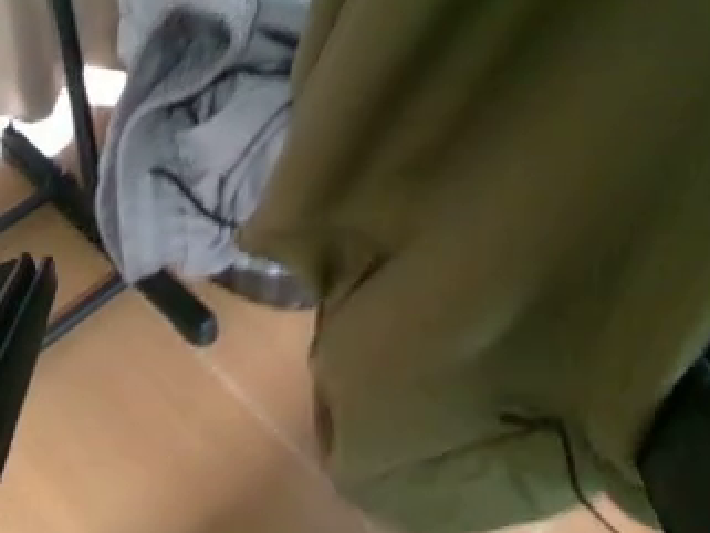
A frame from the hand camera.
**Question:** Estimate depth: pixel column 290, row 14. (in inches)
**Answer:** Approximately 18.2 inches.

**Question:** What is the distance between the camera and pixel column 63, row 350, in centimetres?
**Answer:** I'd estimate 80.6 centimetres.

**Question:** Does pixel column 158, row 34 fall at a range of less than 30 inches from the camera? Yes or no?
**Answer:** yes

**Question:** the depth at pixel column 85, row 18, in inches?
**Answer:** That's 34.9 inches.

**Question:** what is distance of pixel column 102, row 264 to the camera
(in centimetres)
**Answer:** Roughly 87.2 centimetres from the viewpoint.

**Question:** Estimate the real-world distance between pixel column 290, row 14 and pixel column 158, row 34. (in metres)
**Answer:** About 0.085 metres.

